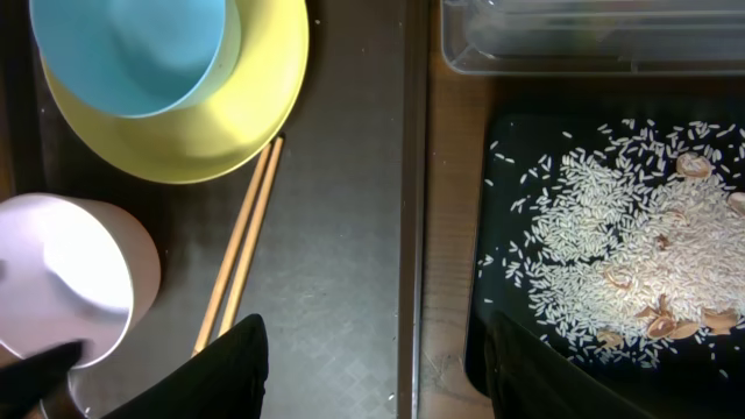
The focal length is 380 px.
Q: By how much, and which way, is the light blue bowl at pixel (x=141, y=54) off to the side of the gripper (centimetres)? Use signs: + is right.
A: -16.1
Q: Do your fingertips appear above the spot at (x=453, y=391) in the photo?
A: yes
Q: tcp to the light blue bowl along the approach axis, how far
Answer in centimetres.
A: 21.1
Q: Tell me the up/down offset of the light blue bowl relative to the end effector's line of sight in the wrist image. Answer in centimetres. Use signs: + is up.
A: +6.0
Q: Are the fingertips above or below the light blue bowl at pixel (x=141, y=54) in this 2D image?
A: below
